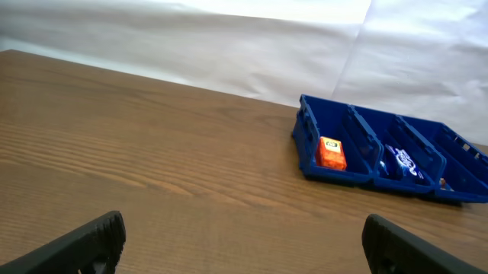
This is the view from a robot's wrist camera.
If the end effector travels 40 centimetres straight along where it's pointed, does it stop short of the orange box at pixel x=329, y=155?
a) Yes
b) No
b
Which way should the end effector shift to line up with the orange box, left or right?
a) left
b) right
b
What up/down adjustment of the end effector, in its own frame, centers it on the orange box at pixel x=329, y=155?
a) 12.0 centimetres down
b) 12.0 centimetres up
a
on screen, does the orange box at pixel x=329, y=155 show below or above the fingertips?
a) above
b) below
a
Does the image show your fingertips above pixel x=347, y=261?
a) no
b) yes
b
